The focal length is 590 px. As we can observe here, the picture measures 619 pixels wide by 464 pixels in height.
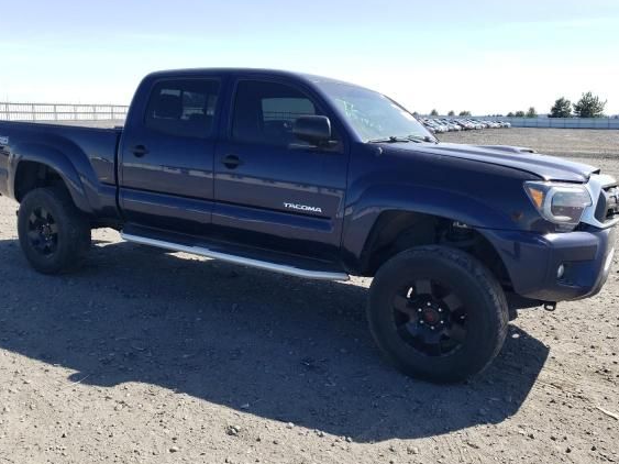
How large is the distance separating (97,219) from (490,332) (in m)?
3.89

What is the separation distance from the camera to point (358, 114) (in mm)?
4572

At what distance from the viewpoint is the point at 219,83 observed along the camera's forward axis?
4970 mm

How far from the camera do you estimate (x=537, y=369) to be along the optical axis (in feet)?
13.5

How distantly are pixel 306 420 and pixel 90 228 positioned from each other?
353 cm

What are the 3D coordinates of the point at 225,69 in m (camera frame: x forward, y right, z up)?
(5.00, -0.71, 1.38)

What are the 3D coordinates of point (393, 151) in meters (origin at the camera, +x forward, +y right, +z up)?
(4.05, 0.58, 0.56)

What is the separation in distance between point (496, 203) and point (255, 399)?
1895 millimetres

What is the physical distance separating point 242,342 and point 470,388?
1.66 m

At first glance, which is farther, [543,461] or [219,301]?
[219,301]

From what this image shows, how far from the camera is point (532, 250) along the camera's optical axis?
3.50m

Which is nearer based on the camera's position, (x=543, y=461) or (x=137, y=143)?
(x=543, y=461)

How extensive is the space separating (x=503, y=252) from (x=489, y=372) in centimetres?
95

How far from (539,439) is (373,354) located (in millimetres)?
1342

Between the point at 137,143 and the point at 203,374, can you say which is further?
the point at 137,143

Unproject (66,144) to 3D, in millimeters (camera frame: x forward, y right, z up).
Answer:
(5605, -2324, 836)

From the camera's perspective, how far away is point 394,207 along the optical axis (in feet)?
12.9

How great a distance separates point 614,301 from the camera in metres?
5.51

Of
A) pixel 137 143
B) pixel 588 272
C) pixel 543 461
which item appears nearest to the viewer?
pixel 543 461

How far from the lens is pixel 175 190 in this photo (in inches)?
197

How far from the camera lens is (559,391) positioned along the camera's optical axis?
380 centimetres

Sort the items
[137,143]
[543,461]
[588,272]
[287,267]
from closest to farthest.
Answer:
1. [543,461]
2. [588,272]
3. [287,267]
4. [137,143]

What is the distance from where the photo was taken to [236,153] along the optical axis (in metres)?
4.65
